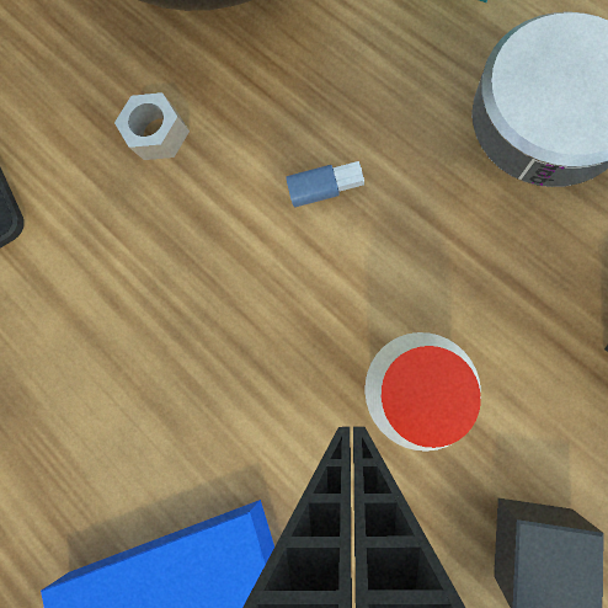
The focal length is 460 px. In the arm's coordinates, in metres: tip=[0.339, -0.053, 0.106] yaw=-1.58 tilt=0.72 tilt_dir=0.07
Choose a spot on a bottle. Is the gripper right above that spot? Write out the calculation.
Bottle: at (422, 392)
Spot straight below the gripper: (369, 402)
Gap right in the image ≈ 0.019 m
Gap up in the image ≈ 0.011 m
Image right, in the arm's axes = (cos(yaw), sin(yaw)) = (cos(-1.58), sin(-1.58)) = (-0.009, -1.000)
Image up, in the arm's axes = (-sin(yaw), cos(yaw)) = (1.000, -0.009)
Move = gap right · image right + gap up · image up = 0.019 · (-0.009, -1.000) + 0.011 · (1.000, -0.009) = (0.011, -0.019) m
Goal = tip + move = (0.339, -0.053) + (0.011, -0.019) = (0.350, -0.072) m
Length of the move = √(0.011² + (-0.019)²) = 0.022 m
Lined up (within 0.02 m)? 0.022 ≥ 0.02, so no
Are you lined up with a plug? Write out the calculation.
Plug: at (323, 182)
Spot straight below the gripper: (369, 402)
Gap right in the image ≈ -0.022 m
Gap up in the image ≈ 0.116 m
Image right, in the arm's axes = (cos(yaw), sin(yaw)) = (cos(-1.58), sin(-1.58)) = (-0.009, -1.000)
Image up, in the arm's axes = (-sin(yaw), cos(yaw)) = (1.000, -0.009)
Move = gap right · image right + gap up · image up = -0.022 · (-0.009, -1.000) + 0.116 · (1.000, -0.009) = (0.116, 0.021) m
Goal = tip + move = (0.339, -0.053) + (0.116, 0.021) = (0.455, -0.032) m
Length of the move = √(0.116² + 0.021²) = 0.118 m
Lined up (within 0.02 m)? 0.118 ≥ 0.02, so no
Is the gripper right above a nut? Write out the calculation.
Nut: at (145, 115)
Spot straight below the gripper: (369, 402)
Gap right in the image ≈ -0.129 m
Gap up in the image ≈ 0.165 m
Image right, in the arm's axes = (cos(yaw), sin(yaw)) = (cos(-1.58), sin(-1.58)) = (-0.009, -1.000)
Image up, in the arm's axes = (-sin(yaw), cos(yaw)) = (1.000, -0.009)
Move = gap right · image right + gap up · image up = -0.129 · (-0.009, -1.000) + 0.165 · (1.000, -0.009) = (0.166, 0.128) m
Goal = tip + move = (0.339, -0.053) + (0.166, 0.128) = (0.505, 0.075) m
Length of the move = √(0.166² + 0.128²) = 0.210 m
Lined up (within 0.02 m)? 0.210 ≥ 0.02, so no
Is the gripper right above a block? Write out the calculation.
Block: at (174, 571)
Spot straight below the gripper: (369, 402)
Gap right in the image ≈ -0.090 m
Gap up in the image ≈ -0.072 m
Image right, in the arm's axes = (cos(yaw), sin(yaw)) = (cos(-1.58), sin(-1.58)) = (-0.009, -1.000)
Image up, in the arm's axes = (-sin(yaw), cos(yaw)) = (1.000, -0.009)
Move = gap right · image right + gap up · image up = -0.090 · (-0.009, -1.000) + (-0.072) · (1.000, -0.009) = (-0.071, 0.091) m
Goal = tip + move = (0.339, -0.053) + (-0.071, 0.091) = (0.268, 0.038) m
Length of the move = √((-0.071)² + 0.091²) = 0.115 m
Lined up (within 0.02 m)? 0.115 ≥ 0.02, so no
